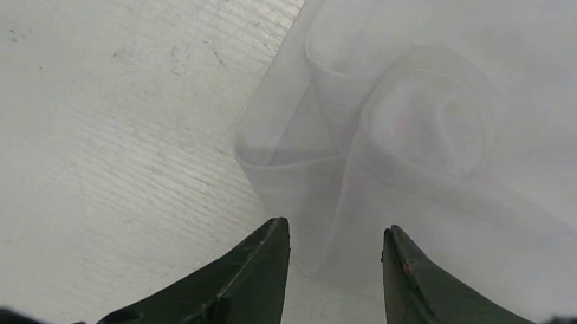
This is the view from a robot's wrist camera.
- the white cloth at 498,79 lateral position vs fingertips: right by 7 cm
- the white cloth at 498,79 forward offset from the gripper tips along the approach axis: 8 cm
